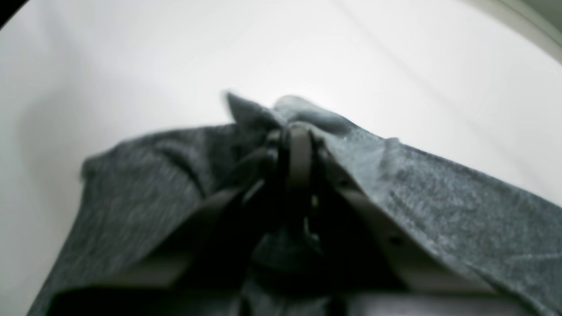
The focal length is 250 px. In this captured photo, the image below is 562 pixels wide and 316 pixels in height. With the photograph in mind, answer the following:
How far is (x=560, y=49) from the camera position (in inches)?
14.24

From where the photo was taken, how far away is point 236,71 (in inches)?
8.73

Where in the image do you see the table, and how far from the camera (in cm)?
[220, 48], 23.0 cm

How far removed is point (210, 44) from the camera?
23.0 centimetres

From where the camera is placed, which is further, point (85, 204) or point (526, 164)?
point (526, 164)

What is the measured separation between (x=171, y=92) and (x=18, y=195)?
115mm

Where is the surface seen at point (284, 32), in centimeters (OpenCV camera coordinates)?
(0.4, -12.8, 25.4)

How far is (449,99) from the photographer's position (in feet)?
0.857

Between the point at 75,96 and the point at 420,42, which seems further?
the point at 420,42

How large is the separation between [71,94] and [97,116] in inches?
1.11

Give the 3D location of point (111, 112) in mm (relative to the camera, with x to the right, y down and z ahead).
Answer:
(-123, -34, 185)

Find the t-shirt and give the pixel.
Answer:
[403,176]

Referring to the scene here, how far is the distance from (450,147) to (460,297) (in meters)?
0.239

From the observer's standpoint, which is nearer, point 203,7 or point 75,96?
point 75,96

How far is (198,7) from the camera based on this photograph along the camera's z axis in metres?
0.248

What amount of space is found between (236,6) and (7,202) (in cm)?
24.3

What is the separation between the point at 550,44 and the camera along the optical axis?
361mm

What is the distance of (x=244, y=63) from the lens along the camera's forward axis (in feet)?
0.744

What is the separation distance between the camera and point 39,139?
16.9 cm
